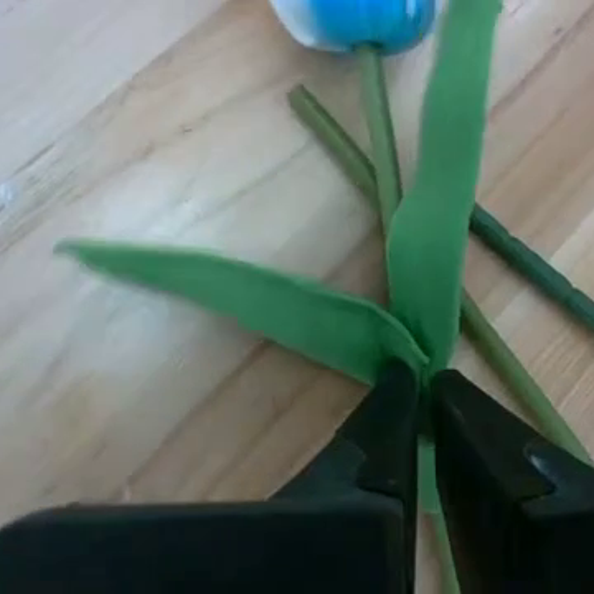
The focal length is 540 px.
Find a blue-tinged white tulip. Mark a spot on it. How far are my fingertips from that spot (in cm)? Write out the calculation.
Where the fingertips would meet: pixel (424, 395), depth ≈ 11.0 cm
Blue-tinged white tulip: pixel (334, 25), depth ≈ 10.3 cm
Forward = object depth - fingertip depth = 10.3 - 11.0 = -0.7 cm
Right of the fingertips ≈ -1.8 cm
Down from the fingertips ≈ -7.3 cm
Straight-line distance = √(forward² + right² + down²) = √((-0.7)² + (-1.8)² + (-7.3)²) = 7.6 cm
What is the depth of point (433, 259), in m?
0.11
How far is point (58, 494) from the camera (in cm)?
9.8
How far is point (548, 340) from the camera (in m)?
0.12
